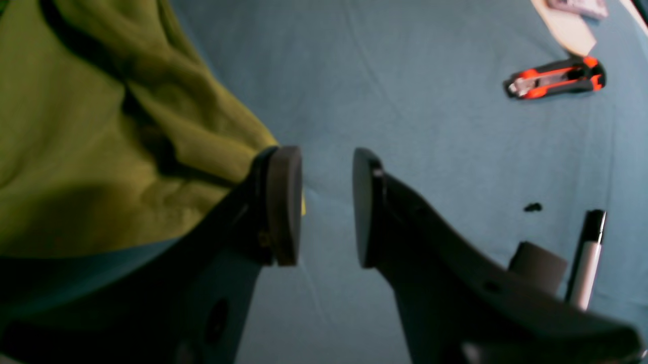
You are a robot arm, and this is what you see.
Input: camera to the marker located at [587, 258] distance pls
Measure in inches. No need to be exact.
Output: 12in
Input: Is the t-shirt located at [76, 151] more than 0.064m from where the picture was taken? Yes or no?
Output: Yes
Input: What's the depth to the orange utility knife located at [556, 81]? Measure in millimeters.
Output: 307mm
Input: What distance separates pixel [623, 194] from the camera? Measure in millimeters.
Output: 352mm
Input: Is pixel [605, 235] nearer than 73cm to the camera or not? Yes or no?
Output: Yes
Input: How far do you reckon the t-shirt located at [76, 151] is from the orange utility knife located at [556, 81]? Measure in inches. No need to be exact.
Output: 17in
